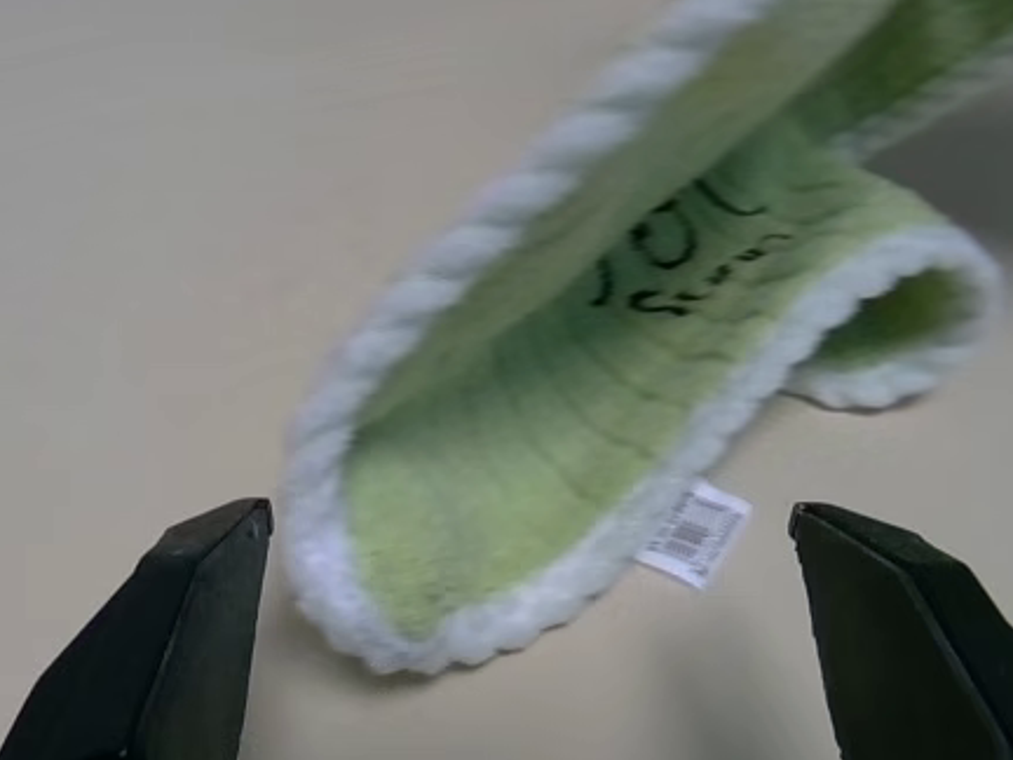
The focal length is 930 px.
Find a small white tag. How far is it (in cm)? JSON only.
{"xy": [704, 526], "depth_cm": 19.2}
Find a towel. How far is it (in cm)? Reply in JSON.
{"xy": [688, 256], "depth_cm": 24.8}
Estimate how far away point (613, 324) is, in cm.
23.8
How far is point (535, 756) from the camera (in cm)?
15.6
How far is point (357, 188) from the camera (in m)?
0.294
